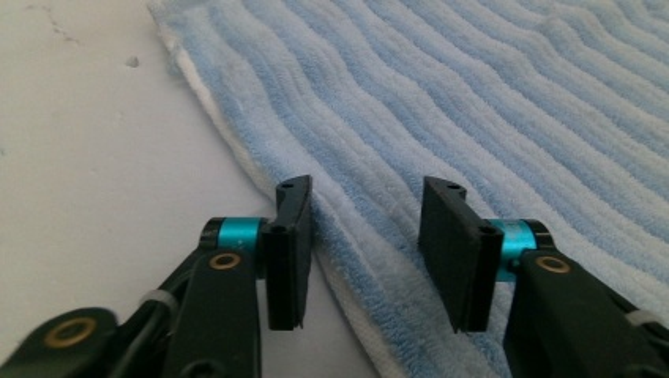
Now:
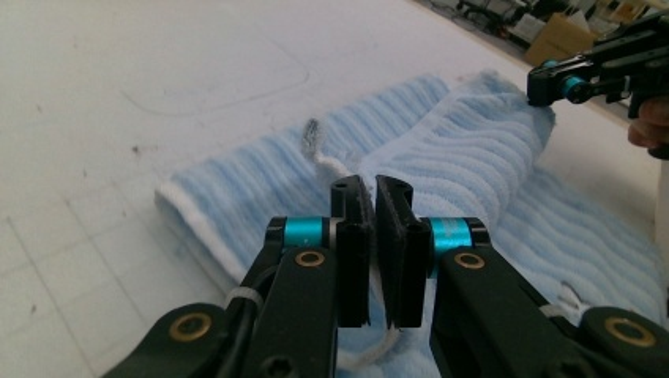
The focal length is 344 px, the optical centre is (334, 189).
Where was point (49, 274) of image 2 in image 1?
out of view
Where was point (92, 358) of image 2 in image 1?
out of view
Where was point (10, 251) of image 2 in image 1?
out of view
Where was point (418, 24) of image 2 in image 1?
out of view
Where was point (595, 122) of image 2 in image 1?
out of view
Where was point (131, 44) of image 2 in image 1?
[333, 68]
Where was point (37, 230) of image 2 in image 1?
out of view
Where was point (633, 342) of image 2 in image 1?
on the gripper
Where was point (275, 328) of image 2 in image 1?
on the gripper
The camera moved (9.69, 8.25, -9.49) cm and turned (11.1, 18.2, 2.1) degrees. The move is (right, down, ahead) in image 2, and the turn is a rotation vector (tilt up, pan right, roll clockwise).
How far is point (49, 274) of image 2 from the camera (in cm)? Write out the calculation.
In image 1: out of view, so can't triangulate
Depth by eye: about 12.9 cm
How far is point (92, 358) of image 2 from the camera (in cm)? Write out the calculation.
In image 1: out of view, so can't triangulate
Depth by eye: about 11.5 cm
